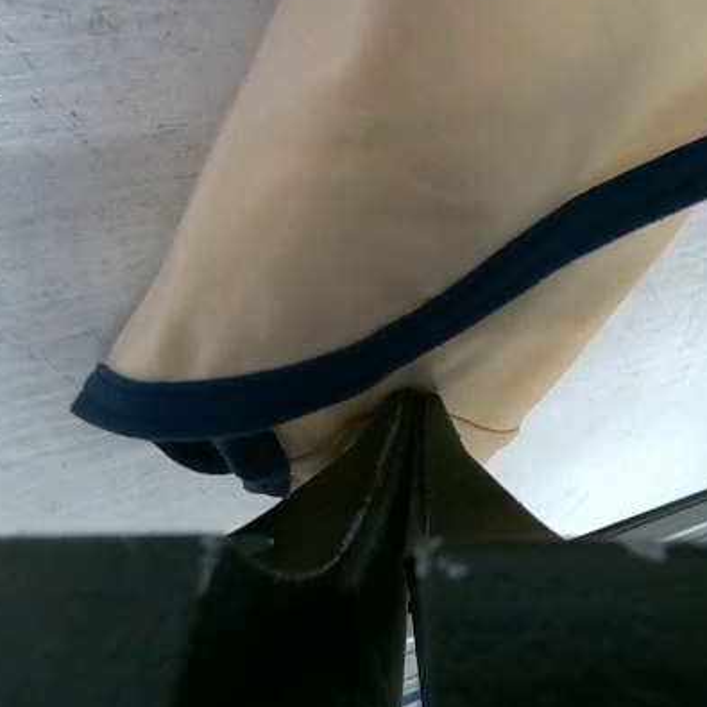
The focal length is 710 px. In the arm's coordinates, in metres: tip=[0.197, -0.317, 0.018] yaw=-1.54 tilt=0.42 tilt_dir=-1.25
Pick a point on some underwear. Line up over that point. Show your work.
Underwear: at (464, 154)
Spot straight below the gripper: (408, 383)
Offset right in the picture ≈ 0.004 m
Offset up in the picture ≈ 0.066 m
Picture right, in the arm's axes = (cos(yaw), sin(yaw)) = (cos(-1.54), sin(-1.54)) = (0.031, -1.000)
Picture up, in the arm's axes = (-sin(yaw), cos(yaw)) = (1.000, 0.031)
Move = offset right * picture right + offset up * picture up = 0.004 * (0.031, -1.000) + 0.066 * (1.000, 0.031) = (0.066, -0.002) m
New position = tip + move = (0.197, -0.317) + (0.066, -0.002) = (0.263, -0.319) m
Length of the move = sqrt(0.066^2 + (-0.002)^2) = 0.066 m
Lined up before the move (within 0.02 m)? 0.066 >= 0.02, so no
